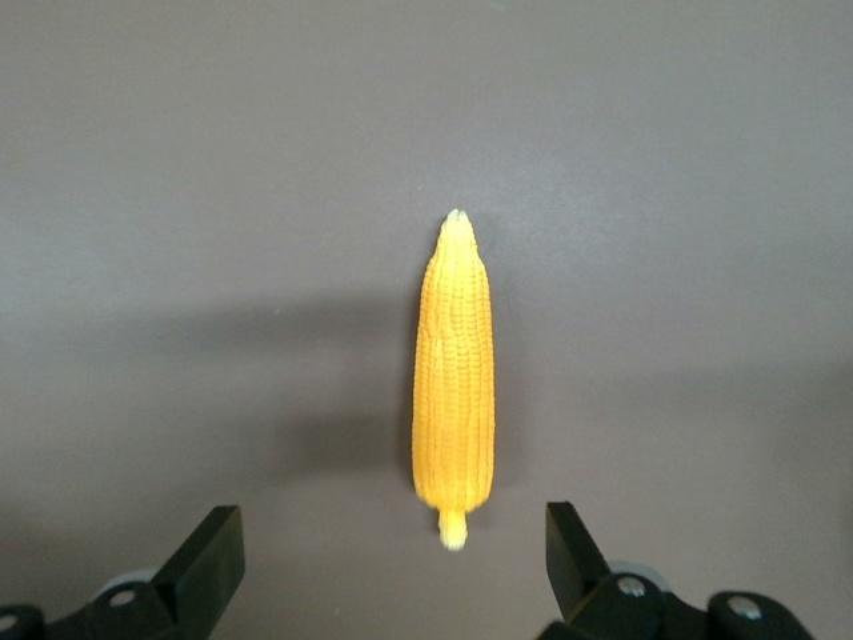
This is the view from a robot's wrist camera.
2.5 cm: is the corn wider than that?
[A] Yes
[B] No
[A]
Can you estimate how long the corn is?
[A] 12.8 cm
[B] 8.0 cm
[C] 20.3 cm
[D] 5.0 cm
[C]
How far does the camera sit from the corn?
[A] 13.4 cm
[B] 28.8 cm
[B]
